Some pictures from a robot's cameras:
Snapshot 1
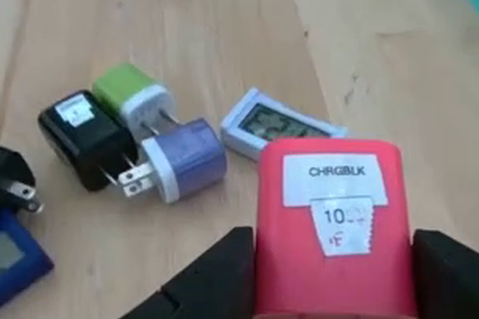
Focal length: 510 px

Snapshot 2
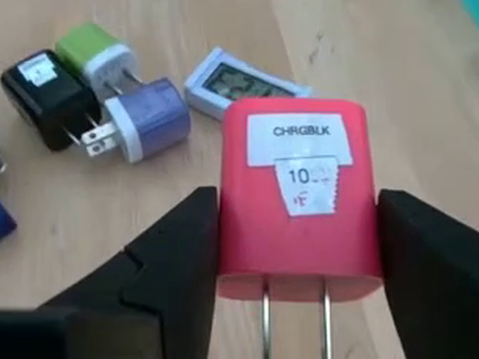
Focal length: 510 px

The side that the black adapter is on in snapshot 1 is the left.
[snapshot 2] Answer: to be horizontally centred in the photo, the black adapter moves right.
